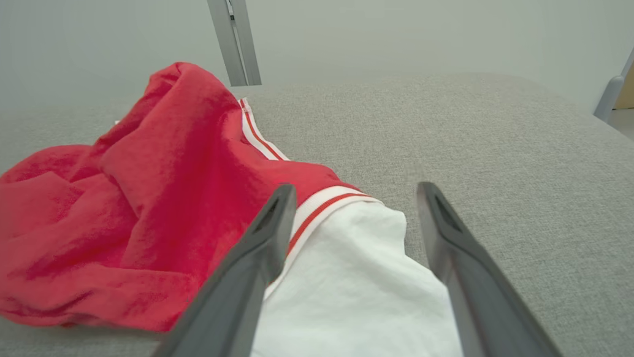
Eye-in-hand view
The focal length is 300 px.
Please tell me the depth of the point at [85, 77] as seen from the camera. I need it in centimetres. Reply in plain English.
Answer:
I'd say 74.8 centimetres.
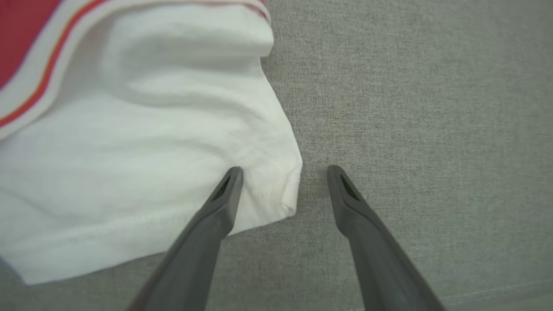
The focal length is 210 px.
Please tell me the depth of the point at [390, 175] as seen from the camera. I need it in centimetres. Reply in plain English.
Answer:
I'd say 10.5 centimetres.
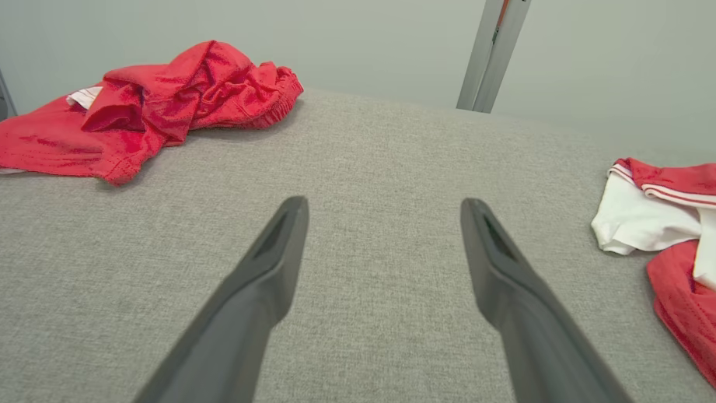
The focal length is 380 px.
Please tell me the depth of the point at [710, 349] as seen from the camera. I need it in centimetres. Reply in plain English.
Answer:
I'd say 19.8 centimetres.
